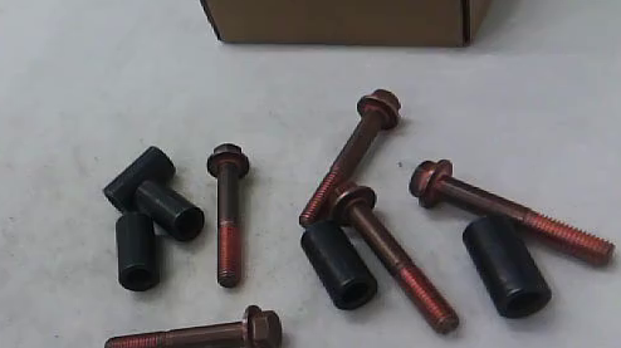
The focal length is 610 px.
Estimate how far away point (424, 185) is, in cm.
24.3
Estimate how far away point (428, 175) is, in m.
0.24
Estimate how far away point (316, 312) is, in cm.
23.7
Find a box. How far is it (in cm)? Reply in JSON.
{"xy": [355, 10], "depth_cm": 31.1}
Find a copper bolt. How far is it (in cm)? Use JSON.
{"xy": [434, 184], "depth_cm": 24.2}
